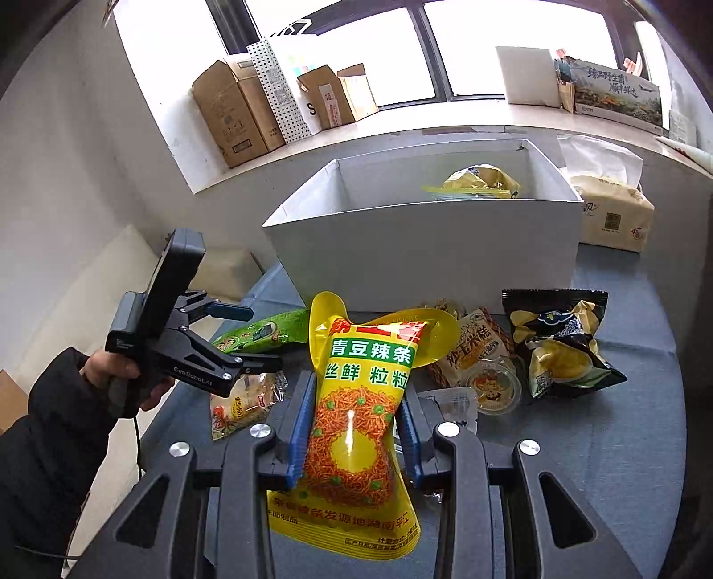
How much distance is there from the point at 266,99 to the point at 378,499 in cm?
97.7

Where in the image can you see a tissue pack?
[611,214]

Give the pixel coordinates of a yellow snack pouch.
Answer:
(357, 401)

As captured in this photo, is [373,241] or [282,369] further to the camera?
[282,369]

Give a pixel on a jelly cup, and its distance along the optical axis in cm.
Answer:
(493, 388), 16.8 cm

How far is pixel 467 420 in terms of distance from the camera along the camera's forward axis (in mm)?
171

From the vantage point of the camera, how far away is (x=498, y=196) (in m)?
0.233

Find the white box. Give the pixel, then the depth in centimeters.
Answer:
(424, 250), 21.5 centimeters

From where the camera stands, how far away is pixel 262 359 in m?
0.237

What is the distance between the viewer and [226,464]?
5.9cm

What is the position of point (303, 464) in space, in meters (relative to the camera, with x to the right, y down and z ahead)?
(-0.016, 0.051, 0.078)

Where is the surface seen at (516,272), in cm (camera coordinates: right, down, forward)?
(13.8, -3.0, 19.8)

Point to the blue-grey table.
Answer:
[602,428]

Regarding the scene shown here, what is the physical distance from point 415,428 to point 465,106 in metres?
0.789

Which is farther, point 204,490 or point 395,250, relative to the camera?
point 395,250

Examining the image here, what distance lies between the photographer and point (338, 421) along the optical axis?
0.297 feet

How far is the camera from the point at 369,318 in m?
0.289

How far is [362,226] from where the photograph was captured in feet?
0.710

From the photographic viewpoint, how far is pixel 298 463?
73mm

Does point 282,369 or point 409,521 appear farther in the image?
point 282,369

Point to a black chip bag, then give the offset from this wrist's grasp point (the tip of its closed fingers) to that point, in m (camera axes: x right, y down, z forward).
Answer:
(562, 343), offset (0.149, -0.011, 0.023)

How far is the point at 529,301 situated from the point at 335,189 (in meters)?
0.305

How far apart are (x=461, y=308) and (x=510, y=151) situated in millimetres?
241
